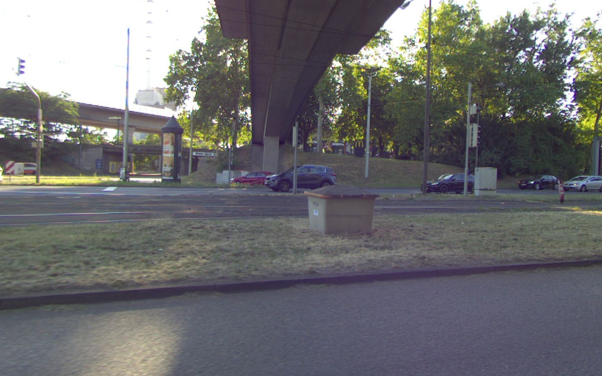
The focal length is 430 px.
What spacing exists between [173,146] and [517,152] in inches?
1651

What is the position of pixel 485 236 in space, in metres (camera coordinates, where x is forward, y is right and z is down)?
(8.12, 3.40, 0.85)

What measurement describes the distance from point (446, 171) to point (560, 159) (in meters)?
17.4

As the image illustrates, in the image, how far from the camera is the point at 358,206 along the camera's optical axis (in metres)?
8.78

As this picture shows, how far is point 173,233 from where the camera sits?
24.1 feet

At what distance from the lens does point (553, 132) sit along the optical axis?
56.3m

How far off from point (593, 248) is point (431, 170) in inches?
1600

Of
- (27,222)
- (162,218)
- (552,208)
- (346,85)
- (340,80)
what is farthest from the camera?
(340,80)

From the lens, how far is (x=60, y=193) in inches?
544

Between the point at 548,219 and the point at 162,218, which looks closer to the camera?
the point at 162,218

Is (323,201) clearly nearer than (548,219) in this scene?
Yes

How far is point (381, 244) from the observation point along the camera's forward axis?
7.04 m

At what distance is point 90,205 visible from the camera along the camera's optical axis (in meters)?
10.7

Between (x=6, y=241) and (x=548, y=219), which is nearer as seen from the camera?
(x=6, y=241)

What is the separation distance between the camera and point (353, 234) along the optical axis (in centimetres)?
805

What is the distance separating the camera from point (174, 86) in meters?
50.7

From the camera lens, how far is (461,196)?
19.1 metres

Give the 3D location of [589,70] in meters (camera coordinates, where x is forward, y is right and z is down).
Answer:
(57.66, 38.13, -14.97)

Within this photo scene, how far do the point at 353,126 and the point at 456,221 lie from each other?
54.7 metres

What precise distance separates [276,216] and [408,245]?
346 cm

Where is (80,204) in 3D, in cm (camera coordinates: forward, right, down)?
(1086, -562, 41)

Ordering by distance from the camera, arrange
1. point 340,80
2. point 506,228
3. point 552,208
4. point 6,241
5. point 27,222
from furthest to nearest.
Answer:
point 340,80 → point 552,208 → point 506,228 → point 27,222 → point 6,241

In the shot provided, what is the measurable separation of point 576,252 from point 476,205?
7.70 meters
